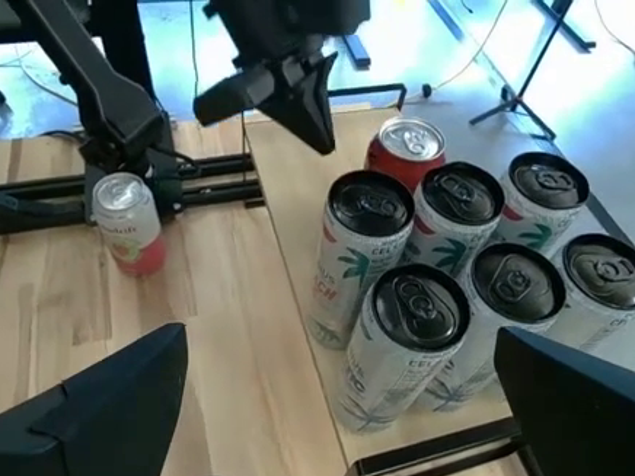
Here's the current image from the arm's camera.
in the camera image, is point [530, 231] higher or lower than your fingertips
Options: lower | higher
higher

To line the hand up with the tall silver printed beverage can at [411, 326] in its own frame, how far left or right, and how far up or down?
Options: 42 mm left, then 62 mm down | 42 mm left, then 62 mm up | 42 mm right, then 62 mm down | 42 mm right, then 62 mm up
42 mm right, then 62 mm down

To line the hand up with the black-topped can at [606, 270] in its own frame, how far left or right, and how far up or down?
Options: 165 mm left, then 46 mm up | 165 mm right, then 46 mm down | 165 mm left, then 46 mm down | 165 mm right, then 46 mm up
165 mm right, then 46 mm down

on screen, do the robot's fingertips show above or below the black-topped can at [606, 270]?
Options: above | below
below

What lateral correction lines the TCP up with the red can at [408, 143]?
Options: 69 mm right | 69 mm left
69 mm right

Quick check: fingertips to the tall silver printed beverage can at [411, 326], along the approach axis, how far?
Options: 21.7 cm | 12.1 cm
12.1 cm

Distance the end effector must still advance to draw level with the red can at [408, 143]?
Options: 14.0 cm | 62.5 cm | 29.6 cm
29.6 cm

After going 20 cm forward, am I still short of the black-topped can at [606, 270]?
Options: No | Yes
No

